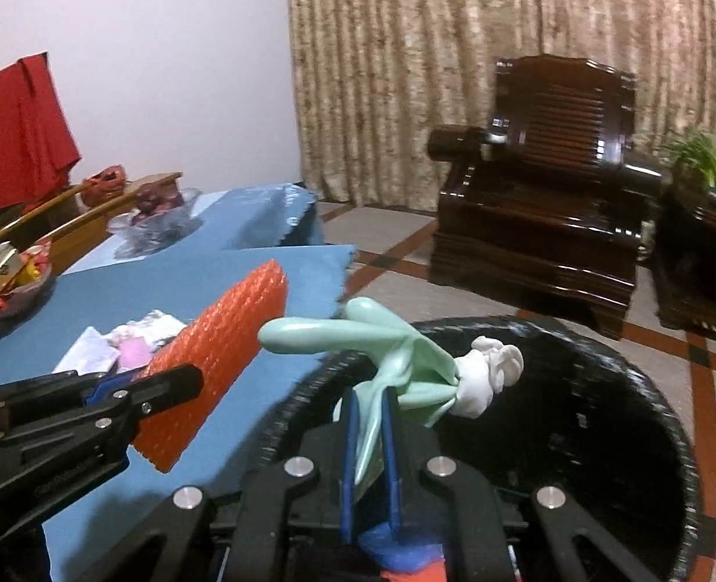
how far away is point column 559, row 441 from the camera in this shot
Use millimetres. 286 millimetres
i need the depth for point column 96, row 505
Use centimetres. 20.6 centimetres
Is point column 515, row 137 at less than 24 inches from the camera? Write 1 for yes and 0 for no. 0
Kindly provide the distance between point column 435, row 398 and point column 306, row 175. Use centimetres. 272.8 centimetres
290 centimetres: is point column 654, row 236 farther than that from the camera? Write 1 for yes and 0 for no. 0
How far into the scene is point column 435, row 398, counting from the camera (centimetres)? 14.4 centimetres
